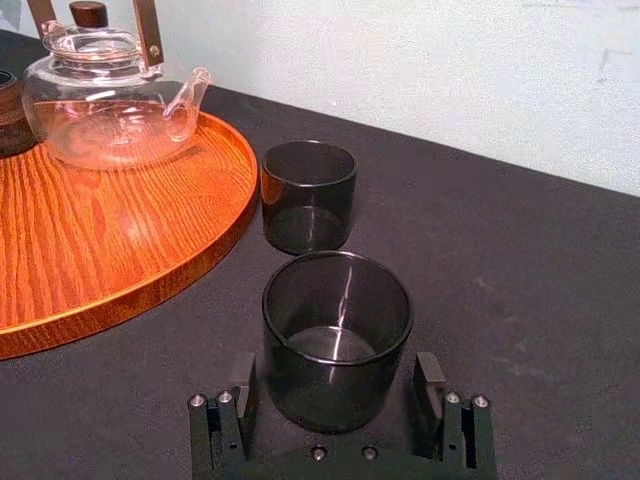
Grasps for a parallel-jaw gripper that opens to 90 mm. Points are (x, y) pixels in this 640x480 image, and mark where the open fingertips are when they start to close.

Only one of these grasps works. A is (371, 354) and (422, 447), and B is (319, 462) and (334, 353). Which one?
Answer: B

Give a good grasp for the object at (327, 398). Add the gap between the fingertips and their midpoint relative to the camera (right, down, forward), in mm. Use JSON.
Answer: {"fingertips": [[329, 459], [339, 352]], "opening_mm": 50, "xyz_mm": [6, 66, 169]}

